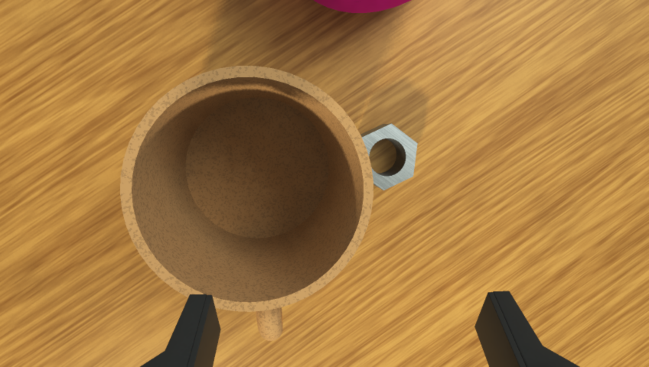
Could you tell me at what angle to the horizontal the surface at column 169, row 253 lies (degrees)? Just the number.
90
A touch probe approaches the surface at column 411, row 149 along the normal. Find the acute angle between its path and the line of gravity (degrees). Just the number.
0
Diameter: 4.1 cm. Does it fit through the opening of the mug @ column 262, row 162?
yes
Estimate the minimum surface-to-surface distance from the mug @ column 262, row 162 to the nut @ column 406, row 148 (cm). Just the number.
1.1
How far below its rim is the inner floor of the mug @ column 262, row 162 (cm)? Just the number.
8.4
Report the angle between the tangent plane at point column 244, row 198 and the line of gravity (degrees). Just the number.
90
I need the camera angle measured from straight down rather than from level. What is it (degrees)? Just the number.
11
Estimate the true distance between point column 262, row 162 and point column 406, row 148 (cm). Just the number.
7.9
